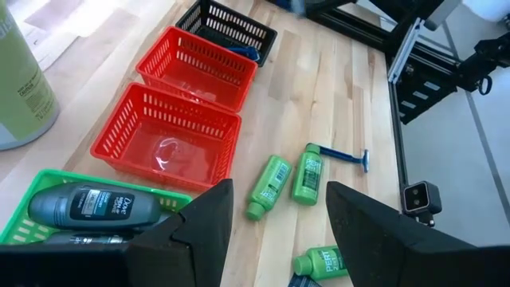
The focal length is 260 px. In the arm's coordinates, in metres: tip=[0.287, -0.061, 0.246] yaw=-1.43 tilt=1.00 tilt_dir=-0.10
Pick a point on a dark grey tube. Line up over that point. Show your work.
Dark grey tube: at (88, 204)
Spot straight below the gripper: (194, 274)
Offset right in the image ~ -0.113 m
Offset up in the image ~ 0.042 m
Image right, in the arm's axes = (cos(yaw), sin(yaw)) = (cos(-1.43), sin(-1.43)) = (0.140, -0.990)
Image up, in the arm's axes = (-sin(yaw), cos(yaw)) = (0.990, 0.140)
Move = offset right * image right + offset up * image up = -0.113 * (0.140, -0.990) + 0.042 * (0.990, 0.140) = (0.026, 0.118) m
Target = tip + move = (0.287, -0.061) + (0.026, 0.118) = (0.313, 0.057) m
Length of the move = sqrt(0.026**2 + 0.118**2) = 0.121 m
Lined up before the move (within 0.02 m)? 0.121 >= 0.02, so no
